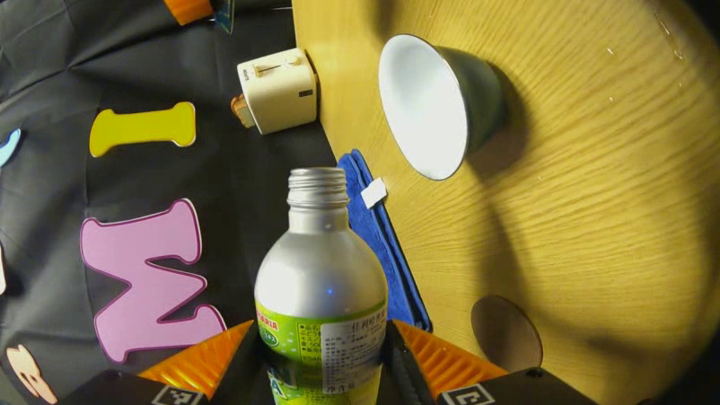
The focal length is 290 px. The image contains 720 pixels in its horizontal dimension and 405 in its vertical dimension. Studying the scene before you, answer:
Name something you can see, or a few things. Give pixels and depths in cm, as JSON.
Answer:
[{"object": "light wooden table", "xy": [557, 162], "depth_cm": 12.0}, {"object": "green label", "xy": [320, 316], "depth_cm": 10.2}, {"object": "round brown coaster", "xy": [504, 332], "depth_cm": 19.8}]

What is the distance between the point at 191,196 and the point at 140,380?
0.589 metres

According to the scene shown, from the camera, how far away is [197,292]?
0.477 m

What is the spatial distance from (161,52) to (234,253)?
2.647 feet

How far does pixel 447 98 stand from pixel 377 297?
105mm

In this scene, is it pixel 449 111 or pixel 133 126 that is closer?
pixel 449 111

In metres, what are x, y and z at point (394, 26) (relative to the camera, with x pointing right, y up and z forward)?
(0.035, 0.173, 0.209)

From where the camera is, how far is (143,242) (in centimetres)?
48.1

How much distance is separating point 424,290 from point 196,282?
42.3 cm

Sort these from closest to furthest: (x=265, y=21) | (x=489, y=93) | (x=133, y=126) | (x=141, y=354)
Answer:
(x=489, y=93)
(x=141, y=354)
(x=133, y=126)
(x=265, y=21)

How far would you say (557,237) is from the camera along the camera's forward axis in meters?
0.133

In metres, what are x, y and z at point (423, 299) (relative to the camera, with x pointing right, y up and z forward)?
(0.091, -0.154, 0.381)

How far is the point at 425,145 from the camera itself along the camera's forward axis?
0.492ft

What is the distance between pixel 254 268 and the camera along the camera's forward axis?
0.533 m

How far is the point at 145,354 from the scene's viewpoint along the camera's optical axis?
382mm

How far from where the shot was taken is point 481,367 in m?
0.088

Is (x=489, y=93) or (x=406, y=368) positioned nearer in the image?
(x=406, y=368)

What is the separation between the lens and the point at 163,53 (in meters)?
0.671
